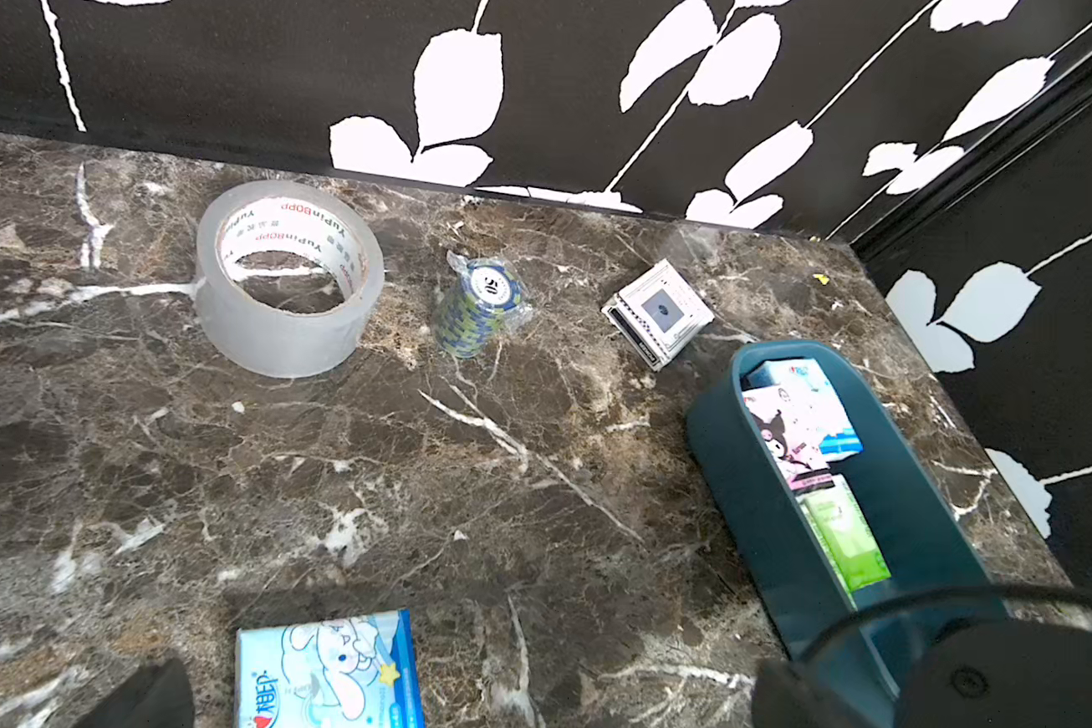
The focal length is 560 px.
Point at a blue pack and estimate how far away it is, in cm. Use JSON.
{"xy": [329, 701], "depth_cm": 22.6}
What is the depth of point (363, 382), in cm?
33.7
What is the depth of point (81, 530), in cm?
24.3
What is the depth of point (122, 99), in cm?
35.8
